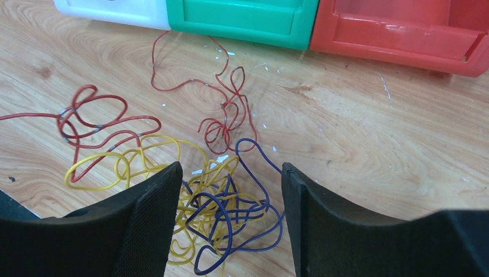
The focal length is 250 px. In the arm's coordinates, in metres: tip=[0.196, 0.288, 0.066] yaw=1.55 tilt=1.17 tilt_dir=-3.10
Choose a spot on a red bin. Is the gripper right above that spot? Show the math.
Red bin: pixel (425, 34)
Spot straight below the gripper: (244, 181)
Gap right in the picture ≈ 0.130 m
Gap up in the picture ≈ 0.092 m
Picture right, in the arm's axes = (cos(yaw), sin(yaw)) = (cos(1.55), sin(1.55)) = (0.021, 1.000)
Picture up, in the arm's axes = (-sin(yaw), cos(yaw)) = (-1.000, 0.021)
Move = gap right × picture right + gap up × picture up = 0.130 × (0.021, 1.000) + 0.092 × (-1.000, 0.021) = (-0.089, 0.132) m
New position = tip + move = (0.196, 0.288) + (-0.089, 0.132) = (0.107, 0.420) m
Distance to move = √((-0.089)² + 0.132²) = 0.159 m
Lined up (within 0.02 m)? 0.159 ≥ 0.02, so no
